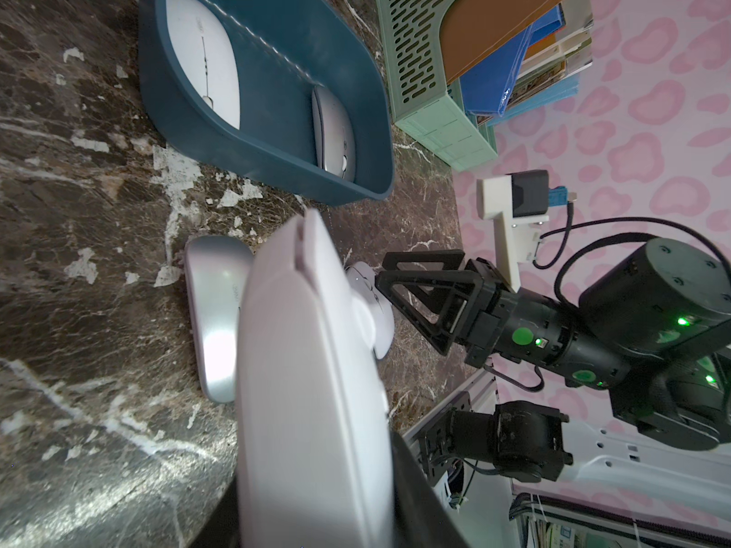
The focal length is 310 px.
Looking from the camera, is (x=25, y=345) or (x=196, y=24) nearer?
(x=25, y=345)

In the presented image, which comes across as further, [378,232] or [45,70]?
[378,232]

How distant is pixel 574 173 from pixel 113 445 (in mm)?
846

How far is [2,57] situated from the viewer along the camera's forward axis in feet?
0.447

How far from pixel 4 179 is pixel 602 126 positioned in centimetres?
88.0

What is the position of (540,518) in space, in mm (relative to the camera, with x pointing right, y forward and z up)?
(361, 696, -482)

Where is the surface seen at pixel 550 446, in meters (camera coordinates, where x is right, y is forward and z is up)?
(0.228, 0.417, -0.203)

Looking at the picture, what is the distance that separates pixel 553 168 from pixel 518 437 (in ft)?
1.804

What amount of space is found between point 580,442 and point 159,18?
556 millimetres

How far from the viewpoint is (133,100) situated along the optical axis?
18.6cm

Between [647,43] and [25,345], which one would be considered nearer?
[25,345]

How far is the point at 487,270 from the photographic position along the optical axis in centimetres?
27.3

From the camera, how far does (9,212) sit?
0.131 m

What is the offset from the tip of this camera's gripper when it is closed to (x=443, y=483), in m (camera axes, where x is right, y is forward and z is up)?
(0.118, 0.358, -0.228)

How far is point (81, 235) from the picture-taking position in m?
0.153

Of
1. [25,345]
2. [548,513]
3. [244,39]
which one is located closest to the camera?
[25,345]

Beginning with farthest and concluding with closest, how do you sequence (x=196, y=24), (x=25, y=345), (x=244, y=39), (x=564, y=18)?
(x=564, y=18) > (x=244, y=39) > (x=196, y=24) > (x=25, y=345)

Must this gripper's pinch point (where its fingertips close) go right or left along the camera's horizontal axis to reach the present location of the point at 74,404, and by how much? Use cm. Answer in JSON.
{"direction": "left", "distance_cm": 14.0}

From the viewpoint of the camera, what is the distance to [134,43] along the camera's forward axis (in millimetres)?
192

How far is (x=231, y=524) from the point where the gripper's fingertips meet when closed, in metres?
0.041

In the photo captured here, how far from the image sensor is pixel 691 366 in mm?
231

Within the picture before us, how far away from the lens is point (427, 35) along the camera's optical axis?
0.483 meters

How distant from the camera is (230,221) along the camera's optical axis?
0.773 ft

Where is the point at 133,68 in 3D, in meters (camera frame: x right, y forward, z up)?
(-0.157, 0.189, 0.130)

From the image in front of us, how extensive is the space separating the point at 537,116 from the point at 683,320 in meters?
0.653

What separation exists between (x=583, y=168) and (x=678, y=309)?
0.587 m

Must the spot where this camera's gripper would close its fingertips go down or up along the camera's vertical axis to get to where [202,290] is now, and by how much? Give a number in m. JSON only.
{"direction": "up", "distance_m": 0.040}
